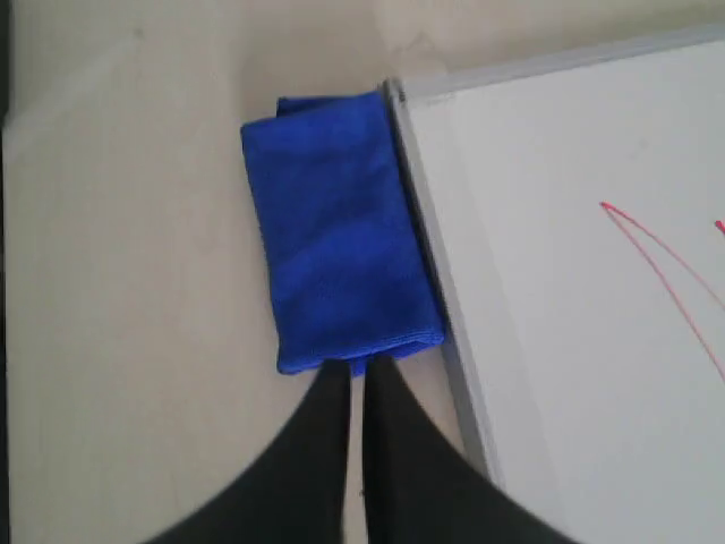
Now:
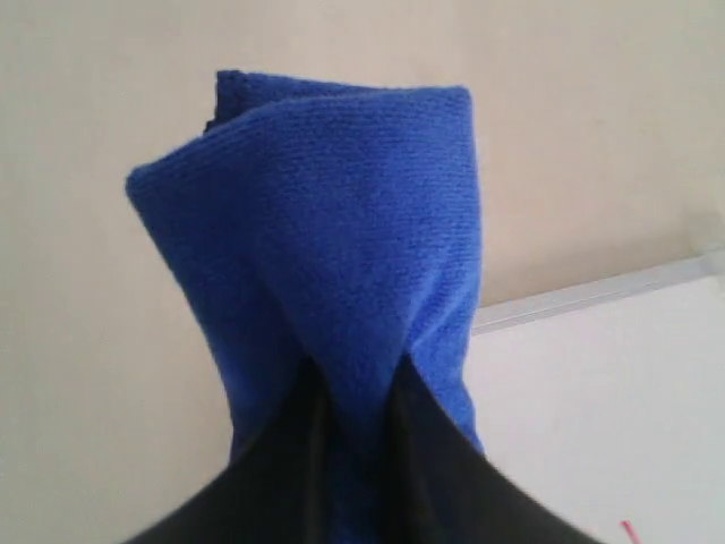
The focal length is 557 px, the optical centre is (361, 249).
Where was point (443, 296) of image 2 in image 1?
moved
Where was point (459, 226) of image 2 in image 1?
moved
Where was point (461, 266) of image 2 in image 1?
moved
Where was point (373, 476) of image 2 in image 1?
moved
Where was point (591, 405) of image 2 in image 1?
[686, 143]
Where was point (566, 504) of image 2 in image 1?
[656, 221]
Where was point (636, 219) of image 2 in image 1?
out of view
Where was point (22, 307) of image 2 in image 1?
[217, 47]
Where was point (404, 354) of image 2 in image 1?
moved
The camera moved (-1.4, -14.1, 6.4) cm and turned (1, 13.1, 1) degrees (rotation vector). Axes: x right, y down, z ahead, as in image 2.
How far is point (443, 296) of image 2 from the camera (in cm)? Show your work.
In image 1: it moved, so can't triangulate
Estimated depth ≈ 10.9 cm
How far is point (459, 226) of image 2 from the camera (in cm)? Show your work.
In image 1: it moved, so can't triangulate
Estimated depth ≈ 10.7 cm
